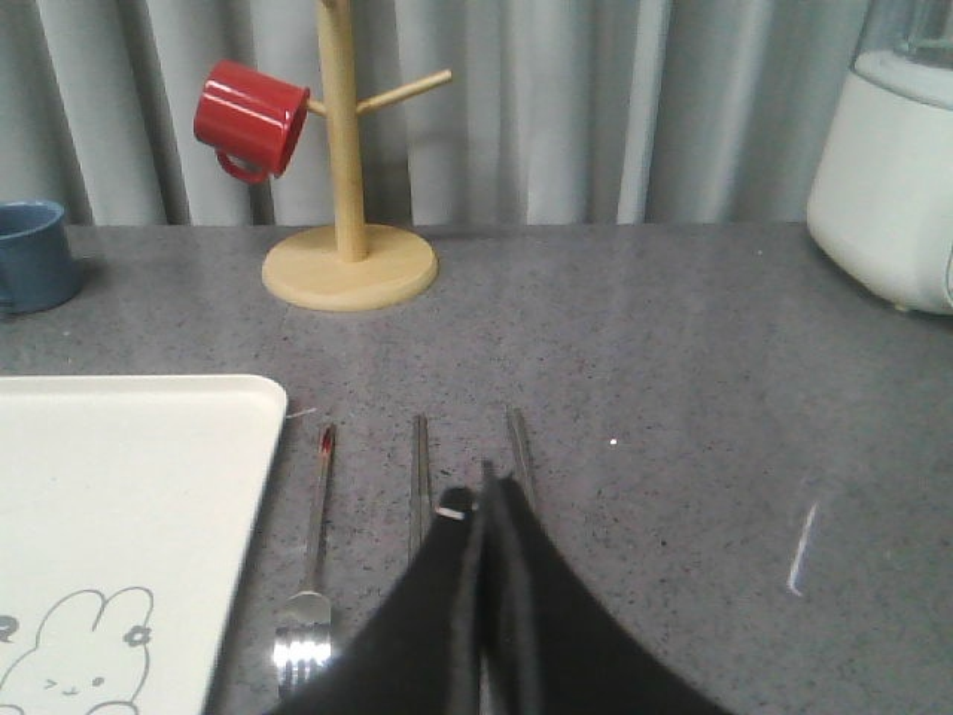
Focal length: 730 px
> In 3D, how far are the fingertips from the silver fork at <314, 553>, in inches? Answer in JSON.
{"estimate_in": 11.0}
